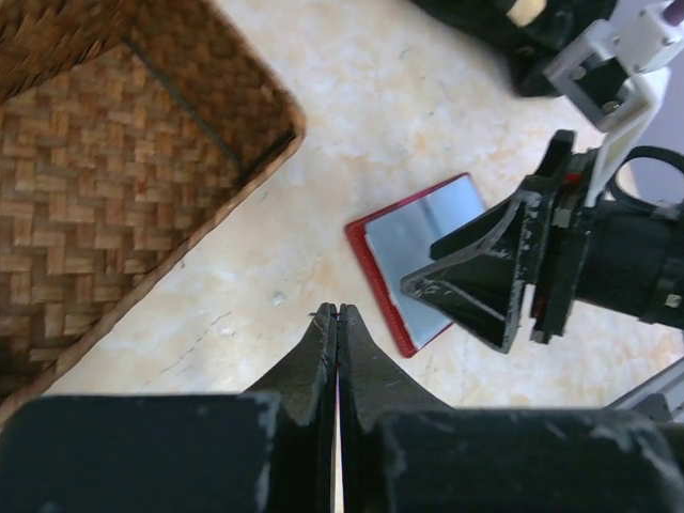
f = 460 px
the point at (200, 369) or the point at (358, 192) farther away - The point at (358, 192)
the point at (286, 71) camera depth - 32.7cm
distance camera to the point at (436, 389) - 34.0cm
